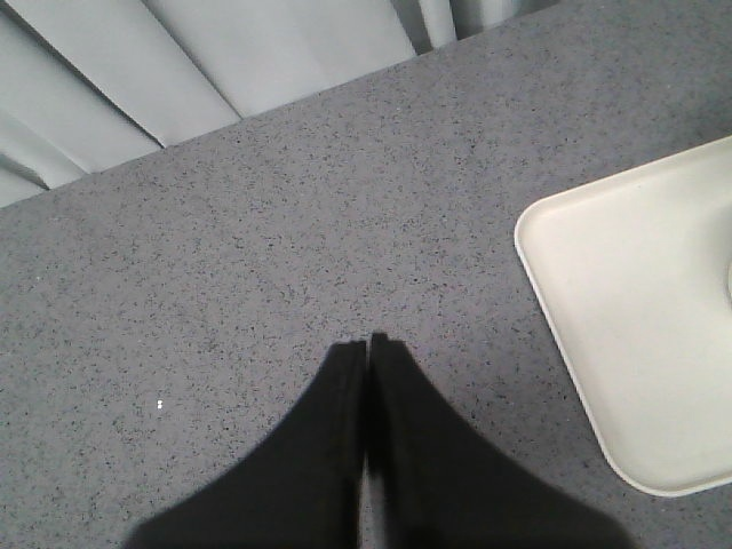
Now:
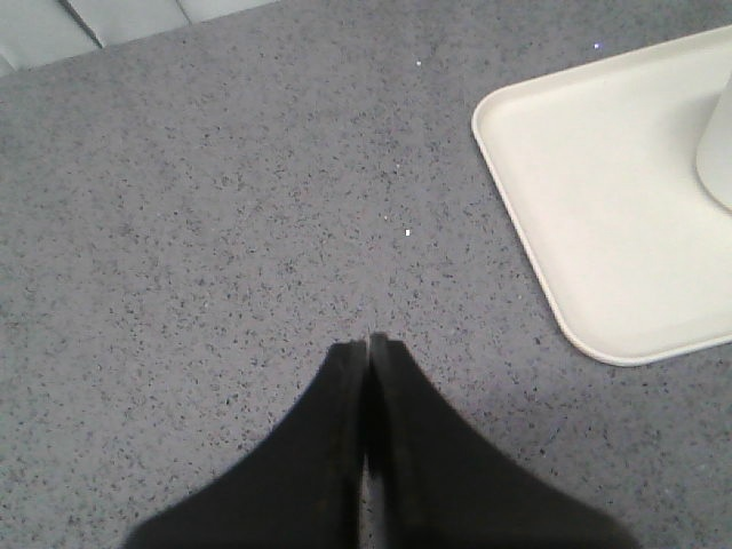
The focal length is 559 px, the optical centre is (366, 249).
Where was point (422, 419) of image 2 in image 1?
on the gripper
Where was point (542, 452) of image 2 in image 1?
out of view
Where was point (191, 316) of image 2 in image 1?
hidden
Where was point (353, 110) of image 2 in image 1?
[401, 216]
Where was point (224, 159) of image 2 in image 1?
[288, 270]
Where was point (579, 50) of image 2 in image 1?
[614, 149]
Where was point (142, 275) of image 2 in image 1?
[229, 390]
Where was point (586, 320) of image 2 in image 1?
[627, 445]
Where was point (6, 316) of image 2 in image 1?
[118, 429]
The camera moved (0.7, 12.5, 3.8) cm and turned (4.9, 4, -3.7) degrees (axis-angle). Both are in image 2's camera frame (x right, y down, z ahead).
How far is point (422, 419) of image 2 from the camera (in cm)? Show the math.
Match in image 1: it moves with the camera, so can't triangulate
Depth by eye: about 8.6 cm
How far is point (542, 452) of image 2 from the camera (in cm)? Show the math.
Match in image 1: out of view, so can't triangulate
Depth by eye: about 28.8 cm
